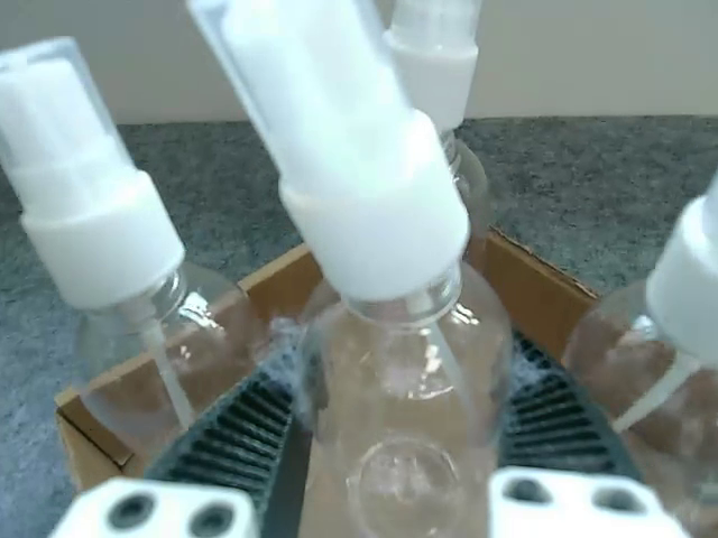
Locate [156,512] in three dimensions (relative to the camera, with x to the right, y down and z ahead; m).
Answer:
(-0.028, 0.035, 0.071)

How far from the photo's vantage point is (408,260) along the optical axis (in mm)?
77

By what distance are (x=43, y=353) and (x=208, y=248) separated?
9.0 centimetres

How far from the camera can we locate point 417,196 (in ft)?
0.24

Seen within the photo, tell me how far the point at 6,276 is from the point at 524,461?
292mm

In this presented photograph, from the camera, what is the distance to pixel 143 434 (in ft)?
0.37

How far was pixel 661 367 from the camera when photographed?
0.295ft

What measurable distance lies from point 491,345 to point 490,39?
249mm

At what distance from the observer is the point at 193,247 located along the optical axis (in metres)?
0.27

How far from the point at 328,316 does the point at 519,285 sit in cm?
12.6

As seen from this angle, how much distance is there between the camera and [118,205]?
94 mm

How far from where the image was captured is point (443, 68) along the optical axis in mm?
120

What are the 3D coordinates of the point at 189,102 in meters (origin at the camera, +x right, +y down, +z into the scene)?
(-0.119, -0.116, 0.356)

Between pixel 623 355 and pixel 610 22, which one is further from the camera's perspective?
pixel 610 22

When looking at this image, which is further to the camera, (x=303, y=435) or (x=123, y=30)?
(x=123, y=30)

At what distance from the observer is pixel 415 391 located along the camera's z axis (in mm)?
88

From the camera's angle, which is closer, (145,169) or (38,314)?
(38,314)

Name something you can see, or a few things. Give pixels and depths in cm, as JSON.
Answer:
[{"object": "capped bottle", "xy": [393, 447], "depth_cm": 9.6}]
